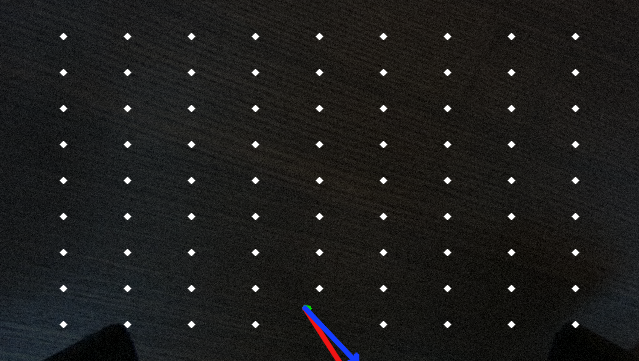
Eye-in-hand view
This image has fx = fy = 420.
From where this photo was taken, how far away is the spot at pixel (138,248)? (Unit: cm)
18.4 centimetres
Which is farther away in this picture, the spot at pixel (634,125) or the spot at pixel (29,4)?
the spot at pixel (634,125)
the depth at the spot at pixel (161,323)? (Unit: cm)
18.8 centimetres
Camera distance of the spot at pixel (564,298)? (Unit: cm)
20.5 centimetres
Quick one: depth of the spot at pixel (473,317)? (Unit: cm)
20.1 centimetres
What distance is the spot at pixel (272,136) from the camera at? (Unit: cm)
18.5 centimetres
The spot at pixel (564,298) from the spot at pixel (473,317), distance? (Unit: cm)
5.0 centimetres
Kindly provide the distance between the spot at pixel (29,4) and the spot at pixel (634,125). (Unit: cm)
27.4 centimetres
